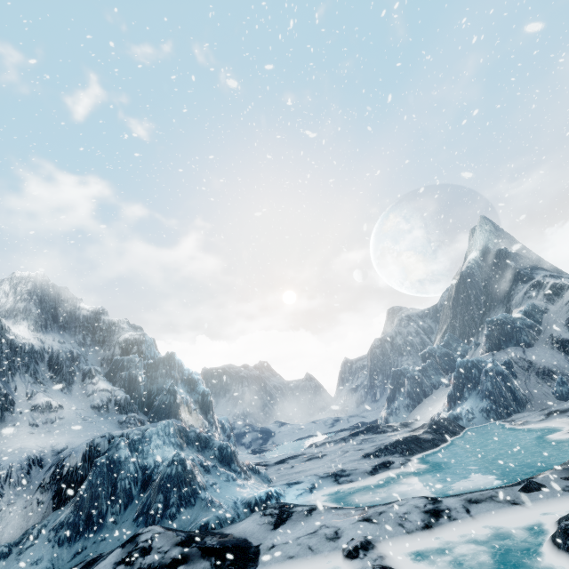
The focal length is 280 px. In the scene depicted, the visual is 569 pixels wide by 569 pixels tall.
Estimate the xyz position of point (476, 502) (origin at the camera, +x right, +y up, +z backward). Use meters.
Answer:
(6.23, -7.06, -9.20)

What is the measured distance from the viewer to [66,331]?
37344 millimetres

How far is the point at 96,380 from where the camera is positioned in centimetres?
3014

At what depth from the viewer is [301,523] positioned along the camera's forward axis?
10.3m

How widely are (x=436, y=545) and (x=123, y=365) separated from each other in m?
34.8

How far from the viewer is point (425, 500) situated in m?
9.75

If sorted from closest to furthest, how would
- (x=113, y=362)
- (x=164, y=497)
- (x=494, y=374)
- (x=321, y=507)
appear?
(x=321, y=507), (x=164, y=497), (x=494, y=374), (x=113, y=362)

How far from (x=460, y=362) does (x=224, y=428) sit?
29970 mm

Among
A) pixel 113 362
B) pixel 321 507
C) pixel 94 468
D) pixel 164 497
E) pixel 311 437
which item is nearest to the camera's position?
pixel 321 507

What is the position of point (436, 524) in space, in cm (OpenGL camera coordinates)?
(457, -723, -859)

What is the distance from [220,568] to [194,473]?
7.44m

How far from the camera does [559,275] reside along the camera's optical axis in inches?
1563

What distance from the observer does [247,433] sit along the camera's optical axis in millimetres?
62562

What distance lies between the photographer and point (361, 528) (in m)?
9.05

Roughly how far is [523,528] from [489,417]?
891 inches

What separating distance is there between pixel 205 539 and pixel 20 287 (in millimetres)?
42163

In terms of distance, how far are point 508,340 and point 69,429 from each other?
150 feet

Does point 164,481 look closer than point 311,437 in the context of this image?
Yes

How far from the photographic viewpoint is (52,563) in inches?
451

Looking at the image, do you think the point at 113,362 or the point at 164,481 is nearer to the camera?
the point at 164,481

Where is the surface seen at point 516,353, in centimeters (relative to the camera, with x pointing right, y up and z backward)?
(2613, -777, -3209)

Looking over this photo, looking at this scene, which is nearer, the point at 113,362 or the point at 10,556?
the point at 10,556

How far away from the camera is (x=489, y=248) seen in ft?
181
